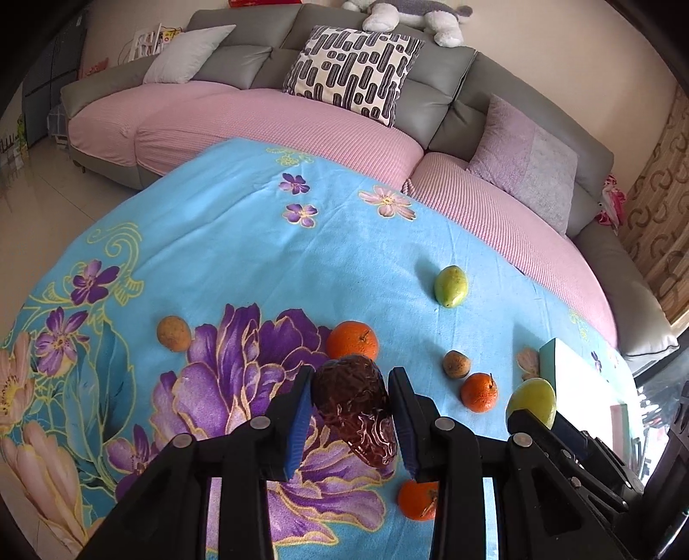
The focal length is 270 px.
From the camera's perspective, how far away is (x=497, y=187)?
0.620 metres

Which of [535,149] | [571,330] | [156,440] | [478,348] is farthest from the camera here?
[535,149]

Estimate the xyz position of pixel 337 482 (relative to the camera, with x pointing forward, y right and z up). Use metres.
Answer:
(0.143, -0.007, -0.115)

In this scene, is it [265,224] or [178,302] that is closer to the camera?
[178,302]

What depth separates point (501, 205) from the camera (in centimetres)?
53.6

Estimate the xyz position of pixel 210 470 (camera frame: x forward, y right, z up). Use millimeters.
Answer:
(61, -42, -51)

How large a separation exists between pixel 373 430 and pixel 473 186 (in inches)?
24.63

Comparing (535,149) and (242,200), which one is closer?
(242,200)

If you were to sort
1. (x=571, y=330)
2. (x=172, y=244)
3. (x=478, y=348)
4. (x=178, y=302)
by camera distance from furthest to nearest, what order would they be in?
(x=571, y=330) > (x=478, y=348) > (x=172, y=244) > (x=178, y=302)

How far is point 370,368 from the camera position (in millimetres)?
109

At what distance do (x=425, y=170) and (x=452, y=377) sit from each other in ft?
1.814

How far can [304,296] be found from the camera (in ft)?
0.716

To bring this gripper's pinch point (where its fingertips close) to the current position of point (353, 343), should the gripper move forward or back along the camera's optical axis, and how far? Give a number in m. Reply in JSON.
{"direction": "forward", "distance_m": 0.048}

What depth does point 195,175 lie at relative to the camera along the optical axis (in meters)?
0.263

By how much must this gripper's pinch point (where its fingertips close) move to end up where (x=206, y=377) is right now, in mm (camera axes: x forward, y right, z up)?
(24, -96, -14)

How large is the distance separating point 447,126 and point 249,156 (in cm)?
75.7

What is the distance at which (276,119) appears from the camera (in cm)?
46.7

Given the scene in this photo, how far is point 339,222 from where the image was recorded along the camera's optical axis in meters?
0.290

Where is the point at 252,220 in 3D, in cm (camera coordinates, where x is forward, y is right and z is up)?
(25.0, -10.0, 8.6)

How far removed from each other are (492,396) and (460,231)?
0.878ft

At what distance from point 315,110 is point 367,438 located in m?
0.730

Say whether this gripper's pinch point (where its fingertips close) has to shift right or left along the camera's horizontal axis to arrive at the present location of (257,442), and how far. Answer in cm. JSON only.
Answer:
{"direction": "left", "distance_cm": 2.7}

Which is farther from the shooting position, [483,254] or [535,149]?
[535,149]

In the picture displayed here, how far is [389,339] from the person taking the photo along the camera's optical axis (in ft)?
0.730

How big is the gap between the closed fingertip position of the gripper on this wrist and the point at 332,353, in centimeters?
5.5

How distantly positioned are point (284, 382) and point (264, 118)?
1.860ft

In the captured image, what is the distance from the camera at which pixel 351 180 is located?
0.358m
